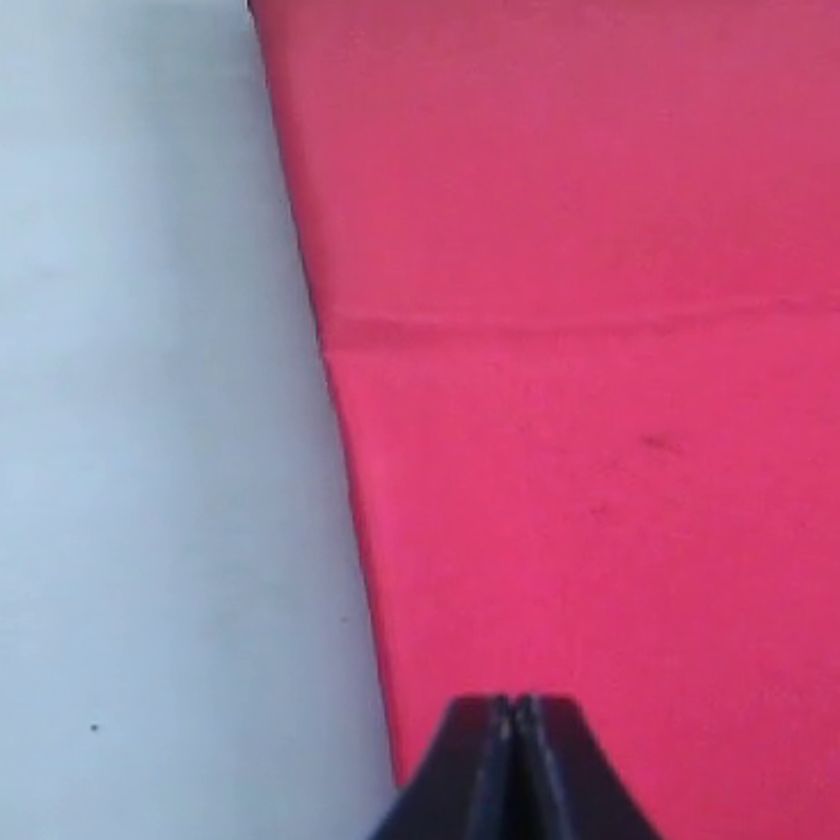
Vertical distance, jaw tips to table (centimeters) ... 17.1
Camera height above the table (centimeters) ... 29.2
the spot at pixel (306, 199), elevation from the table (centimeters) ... 2.1
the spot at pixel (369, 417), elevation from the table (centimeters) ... 1.8
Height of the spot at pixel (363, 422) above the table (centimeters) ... 1.8
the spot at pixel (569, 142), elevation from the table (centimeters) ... 1.7
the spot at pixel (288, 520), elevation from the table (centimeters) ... 0.0
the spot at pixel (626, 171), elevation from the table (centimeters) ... 1.5
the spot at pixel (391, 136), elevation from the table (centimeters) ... 2.1
